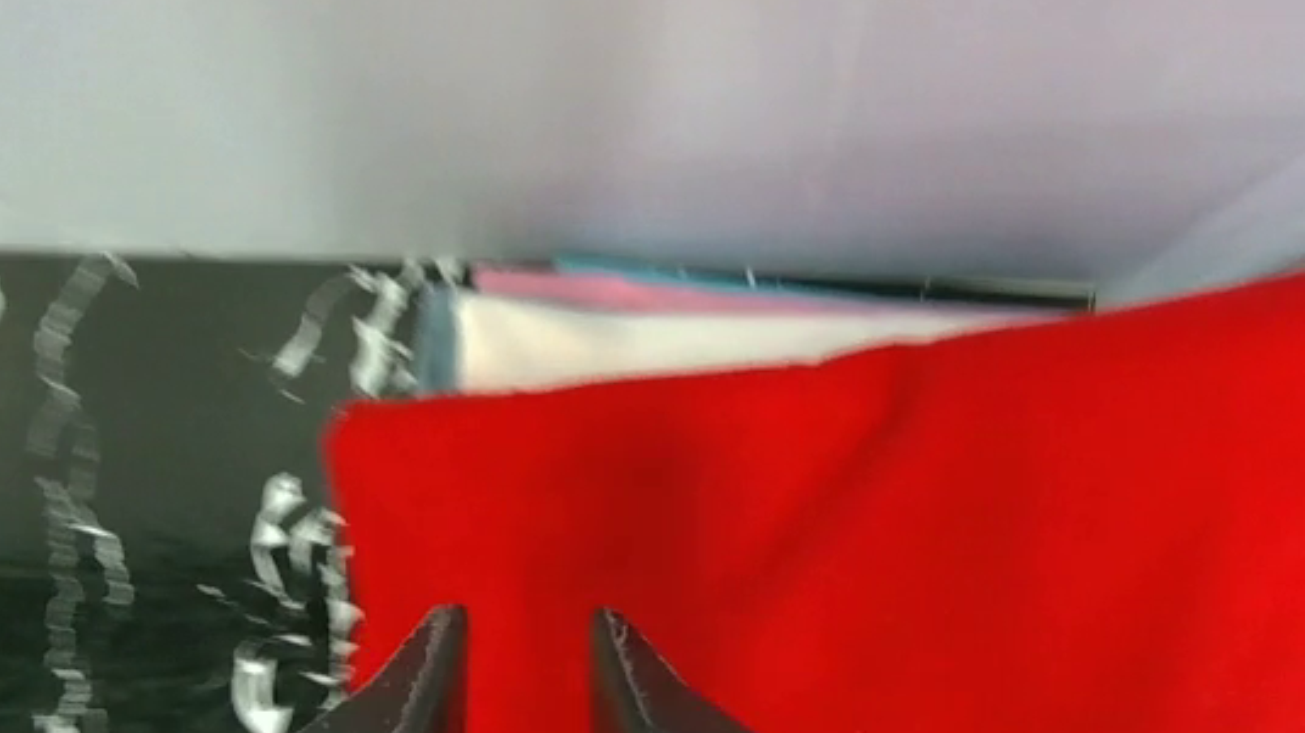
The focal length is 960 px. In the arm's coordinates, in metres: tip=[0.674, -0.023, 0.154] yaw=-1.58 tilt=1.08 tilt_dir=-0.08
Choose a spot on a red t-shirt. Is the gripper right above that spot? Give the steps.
Red t-shirt: at (916, 571)
Going straight down, the gripper lands at: (502, 646)
Gap right in the image ~ 0.077 m
Gap up in the image ~ 0.014 m
Image right, in the arm's axes = (cos(yaw), sin(yaw)) = (cos(-1.58), sin(-1.58)) = (-0.009, -1.000)
Image up, in the arm's axes = (-sin(yaw), cos(yaw)) = (1.000, -0.009)
Move = gap right * image right + gap up * image up = 0.077 * (-0.009, -1.000) + 0.014 * (1.000, -0.009) = (0.013, -0.077) m
New position = tip + move = (0.674, -0.023) + (0.013, -0.077) = (0.687, -0.100) m
Distance to move = sqrt(0.013**2 + (-0.077)**2) = 0.078 m
Lined up (within 0.02 m)? 0.078 >= 0.02, so no
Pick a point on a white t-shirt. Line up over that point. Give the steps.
White t-shirt: at (600, 347)
Going straight down, the gripper lands at: (502, 646)
Gap right in the image ~ 0.021 m
Gap up in the image ~ 0.065 m
Image right, in the arm's axes = (cos(yaw), sin(yaw)) = (cos(-1.58), sin(-1.58)) = (-0.009, -1.000)
Image up, in the arm's axes = (-sin(yaw), cos(yaw)) = (1.000, -0.009)
Move = gap right * image right + gap up * image up = 0.021 * (-0.009, -1.000) + 0.065 * (1.000, -0.009) = (0.065, -0.022) m
New position = tip + move = (0.674, -0.023) + (0.065, -0.022) = (0.739, -0.045) m
Distance to move = sqrt(0.065**2 + (-0.022)**2) = 0.069 m
Lined up to begin with (within 0.02 m)? 0.069 >= 0.02, so no
